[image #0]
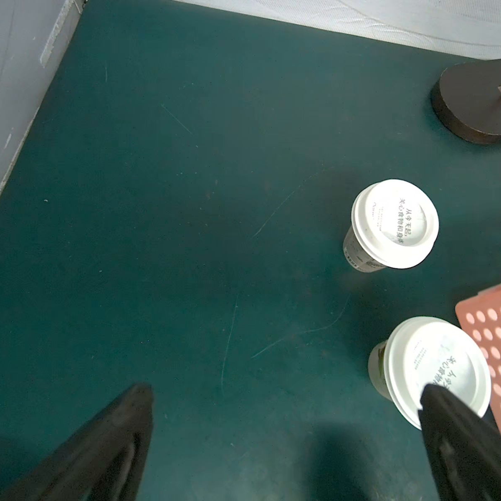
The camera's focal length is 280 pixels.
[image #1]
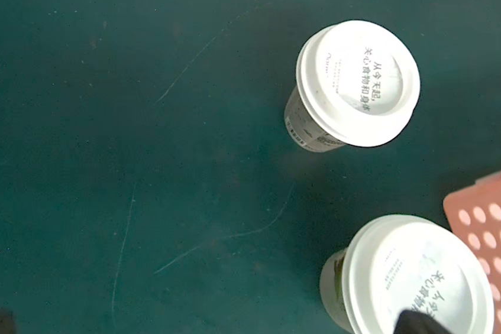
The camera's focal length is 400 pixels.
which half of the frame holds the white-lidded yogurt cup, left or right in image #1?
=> Right.
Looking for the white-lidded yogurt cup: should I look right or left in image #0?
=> Right.
